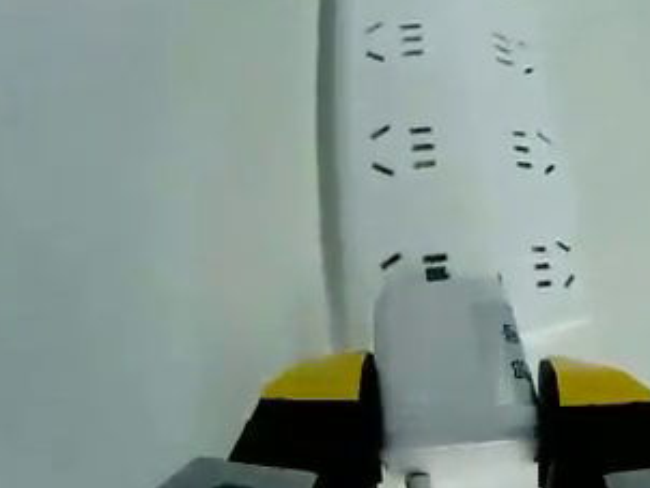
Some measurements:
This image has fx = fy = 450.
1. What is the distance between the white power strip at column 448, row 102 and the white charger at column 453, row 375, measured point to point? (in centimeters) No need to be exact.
11 cm
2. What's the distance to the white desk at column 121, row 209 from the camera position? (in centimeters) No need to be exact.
17 cm
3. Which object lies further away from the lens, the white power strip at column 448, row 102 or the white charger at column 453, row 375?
The white power strip
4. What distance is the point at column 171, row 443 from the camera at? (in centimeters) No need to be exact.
15 cm
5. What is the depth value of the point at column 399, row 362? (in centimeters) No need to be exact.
10 cm
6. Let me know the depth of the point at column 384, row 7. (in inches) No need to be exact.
7 in
